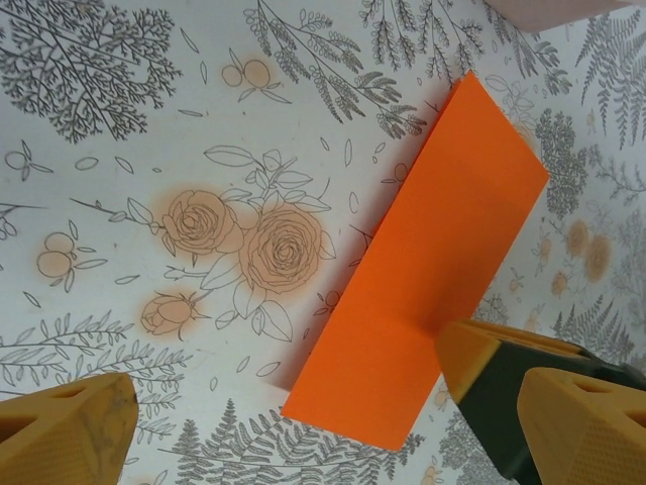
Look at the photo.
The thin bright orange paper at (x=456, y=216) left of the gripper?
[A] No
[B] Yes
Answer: A
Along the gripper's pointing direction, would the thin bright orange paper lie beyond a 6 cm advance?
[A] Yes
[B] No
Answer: A
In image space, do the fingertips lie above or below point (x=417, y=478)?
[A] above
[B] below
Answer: A
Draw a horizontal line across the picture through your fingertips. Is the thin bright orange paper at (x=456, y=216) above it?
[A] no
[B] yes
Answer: B
